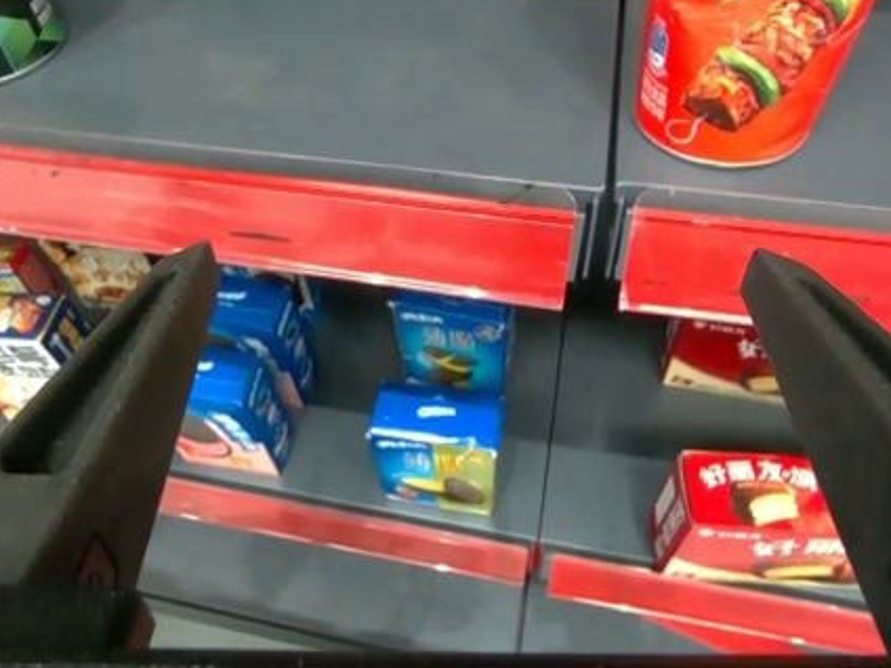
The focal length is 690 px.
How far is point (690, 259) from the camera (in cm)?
25.4
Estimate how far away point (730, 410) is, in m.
0.65
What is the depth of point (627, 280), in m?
0.26
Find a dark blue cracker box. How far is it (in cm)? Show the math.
Pixel: (454, 332)
Opposite edges: (397, 335), (510, 351)
Apparent size = √((510 − 397)² + (351 − 335)²) = 114 px
Physical size ≈ 9.8 cm
Distance from the camera = focal length × physical size / apparent size = 690 × 9.8 / 114 = 59.3 cm
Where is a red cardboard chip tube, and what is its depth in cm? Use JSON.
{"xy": [740, 519], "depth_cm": 48.1}
